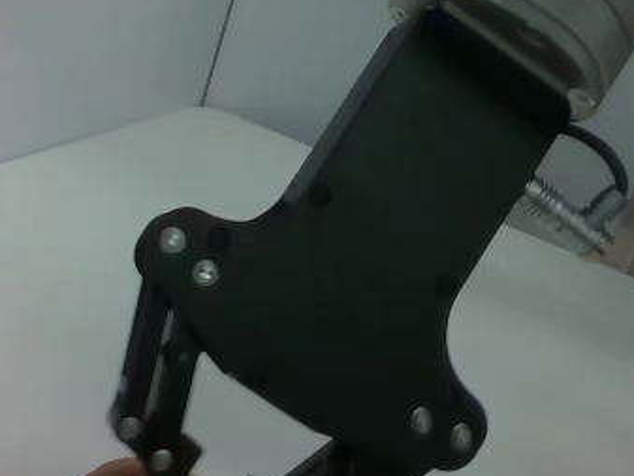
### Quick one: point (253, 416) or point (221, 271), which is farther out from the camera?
Point (253, 416).

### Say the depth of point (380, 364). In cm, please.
Approx. 21.3 cm.

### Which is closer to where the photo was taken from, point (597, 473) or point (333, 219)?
Point (333, 219).

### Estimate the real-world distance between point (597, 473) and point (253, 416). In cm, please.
Approx. 16.5 cm.

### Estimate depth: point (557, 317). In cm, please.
Approx. 71.1 cm.

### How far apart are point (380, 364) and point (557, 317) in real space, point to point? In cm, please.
Approx. 51.6 cm.

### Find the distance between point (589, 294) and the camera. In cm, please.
Approx. 76.2 cm.

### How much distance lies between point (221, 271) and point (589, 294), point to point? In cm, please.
Approx. 58.9 cm.

